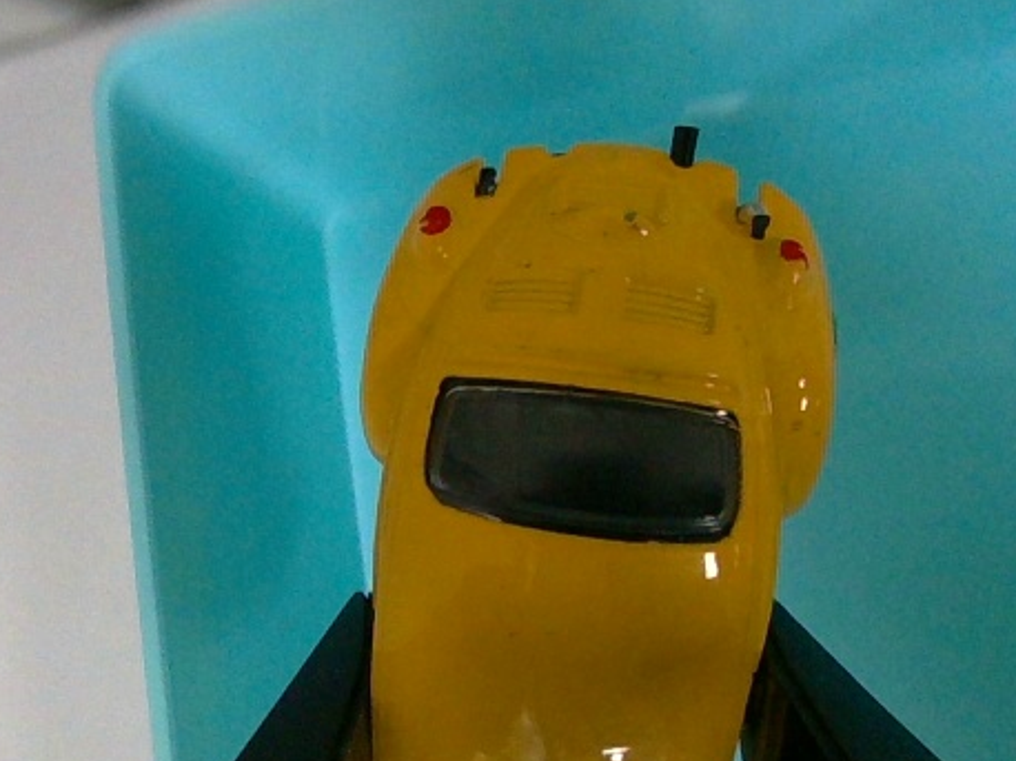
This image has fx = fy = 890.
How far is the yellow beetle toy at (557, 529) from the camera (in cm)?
7.8
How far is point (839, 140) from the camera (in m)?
0.25
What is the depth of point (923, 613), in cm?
23.6
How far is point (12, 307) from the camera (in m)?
0.32
